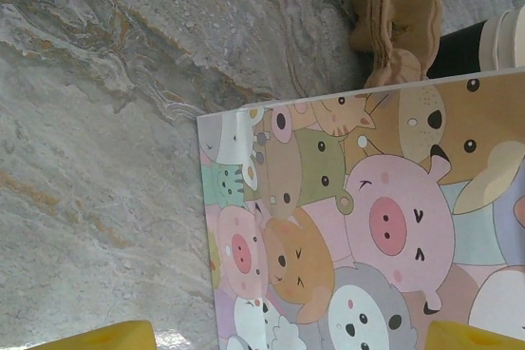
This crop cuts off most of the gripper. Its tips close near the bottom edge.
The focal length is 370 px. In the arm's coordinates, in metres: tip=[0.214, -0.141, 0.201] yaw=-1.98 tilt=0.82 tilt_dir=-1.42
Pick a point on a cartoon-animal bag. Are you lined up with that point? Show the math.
Cartoon-animal bag: at (375, 248)
Spot straight below the gripper: (87, 247)
Error right in the picture ≈ 0.091 m
Error up in the picture ≈ 0.008 m
Picture right, in the arm's axes = (cos(yaw), sin(yaw)) = (cos(-1.98), sin(-1.98)) = (-0.398, -0.917)
Picture up, in the arm's axes = (-sin(yaw), cos(yaw)) = (0.917, -0.398)
Move = error right * picture right + error up * picture up = 0.091 * (-0.398, -0.917) + 0.008 * (0.917, -0.398) = (-0.029, -0.087) m
Target = tip + move = (0.214, -0.141) + (-0.029, -0.087) = (0.185, -0.228) m
Length of the move = sqrt((-0.029)^2 + (-0.087)^2) = 0.092 m
Lined up (within 0.02 m)? 0.092 >= 0.02, so no
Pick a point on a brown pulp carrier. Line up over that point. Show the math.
Brown pulp carrier: at (394, 21)
Spot straight below the gripper: (87, 247)
Error right in the picture ≈ 0.308 m
Error up in the picture ≈ 0.220 m
Picture right, in the arm's axes = (cos(yaw), sin(yaw)) = (cos(-1.98), sin(-1.98)) = (-0.398, -0.917)
Picture up, in the arm's axes = (-sin(yaw), cos(yaw)) = (0.917, -0.398)
Move = error right * picture right + error up * picture up = 0.308 * (-0.398, -0.917) + 0.220 * (0.917, -0.398) = (0.079, -0.370) m
Target = tip + move = (0.214, -0.141) + (0.079, -0.370) = (0.293, -0.511) m
Length of the move = sqrt(0.079^2 + (-0.370)^2) = 0.378 m
Lined up before the move (within 0.02 m)? 0.378 >= 0.02, so no
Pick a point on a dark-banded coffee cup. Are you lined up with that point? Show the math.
Dark-banded coffee cup: at (479, 44)
Spot straight below the gripper: (87, 247)
Error right in the picture ≈ 0.350 m
Error up in the picture ≈ 0.184 m
Picture right, in the arm's axes = (cos(yaw), sin(yaw)) = (cos(-1.98), sin(-1.98)) = (-0.398, -0.917)
Picture up, in the arm's axes = (-sin(yaw), cos(yaw)) = (0.917, -0.398)
Move = error right * picture right + error up * picture up = 0.350 * (-0.398, -0.917) + 0.184 * (0.917, -0.398) = (0.029, -0.394) m
Target = tip + move = (0.214, -0.141) + (0.029, -0.394) = (0.243, -0.535) m
Length of the move = sqrt(0.029^2 + (-0.394)^2) = 0.395 m
Lined up (within 0.02 m)? 0.395 >= 0.02, so no
